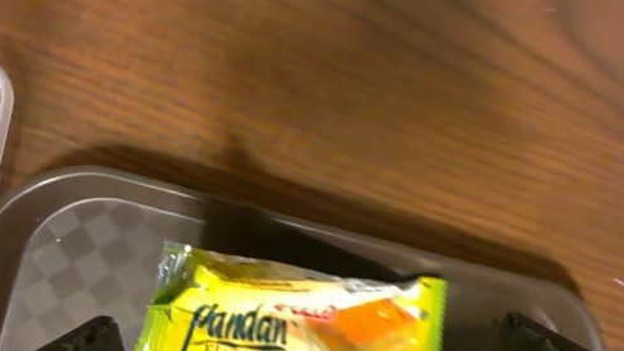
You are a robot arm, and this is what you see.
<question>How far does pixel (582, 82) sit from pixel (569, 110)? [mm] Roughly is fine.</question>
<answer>about 17 millimetres</answer>
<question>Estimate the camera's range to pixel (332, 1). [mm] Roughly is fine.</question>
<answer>about 202 millimetres</answer>
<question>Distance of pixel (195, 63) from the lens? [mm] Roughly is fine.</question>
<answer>about 191 millimetres</answer>
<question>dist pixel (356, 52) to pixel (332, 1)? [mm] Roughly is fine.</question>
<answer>about 27 millimetres</answer>
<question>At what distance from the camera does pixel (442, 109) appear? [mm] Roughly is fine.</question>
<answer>about 212 millimetres</answer>
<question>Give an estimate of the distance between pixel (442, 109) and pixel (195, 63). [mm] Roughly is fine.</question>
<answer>about 122 millimetres</answer>
